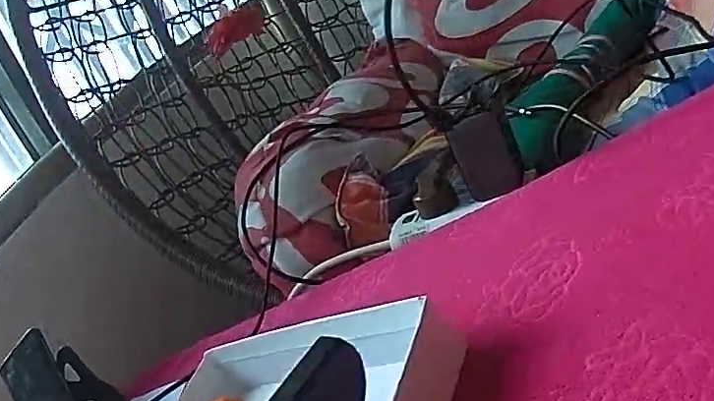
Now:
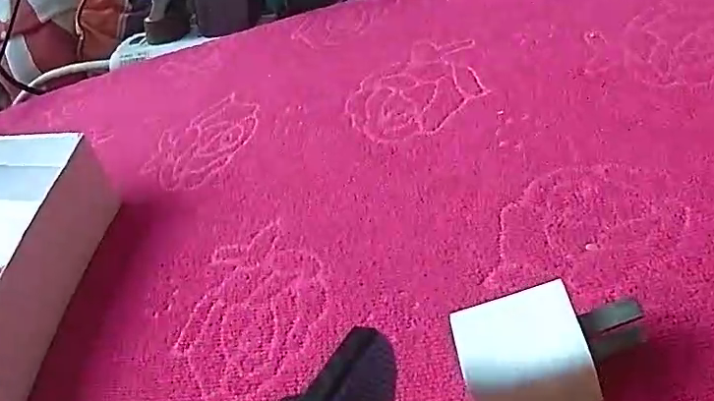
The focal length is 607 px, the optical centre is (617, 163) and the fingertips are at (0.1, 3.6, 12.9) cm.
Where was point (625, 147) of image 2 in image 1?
out of view
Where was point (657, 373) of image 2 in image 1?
out of view
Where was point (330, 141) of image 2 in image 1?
[658, 250]
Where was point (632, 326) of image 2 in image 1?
out of view
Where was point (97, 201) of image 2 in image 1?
[452, 349]
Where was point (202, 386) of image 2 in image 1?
out of view
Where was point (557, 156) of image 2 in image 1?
out of view
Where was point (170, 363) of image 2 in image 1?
out of view
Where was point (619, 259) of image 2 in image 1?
out of view
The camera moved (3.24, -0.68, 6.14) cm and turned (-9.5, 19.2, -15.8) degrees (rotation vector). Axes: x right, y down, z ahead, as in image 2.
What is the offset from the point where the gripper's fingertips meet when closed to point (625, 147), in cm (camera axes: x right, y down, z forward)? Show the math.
In image 1: out of view, so can't triangulate
Depth ≈ 20.5 cm
Right of the camera = (x − centre x) × depth ÷ focal length = (625 − 617) × 20.5 ÷ 607 = 0.3 cm
Down from the camera = (y − centre y) × depth ÷ focal length = (147 − 163) × 20.5 ÷ 607 = -0.5 cm
From the fingertips = (right, down, depth) − fingertips = (0.3, -0.5, 20.5) − (0.1, 3.6, 12.9) = (0.2, -4.1, 7.6) cm
Between the fingers? no
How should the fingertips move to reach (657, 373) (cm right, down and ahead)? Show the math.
In image 1: out of view, so can't triangulate
Depth ≈ 14.6 cm
Right of the camera ≈ 1.0 cm
Down from the camera ≈ 5.3 cm
From the fingertips = (right, down, depth) − fingertips = (1.0, 5.3, 14.6) − (0.1, 3.6, 12.9) = (0.9, 1.7, 1.7) cm
Between the fingers? no
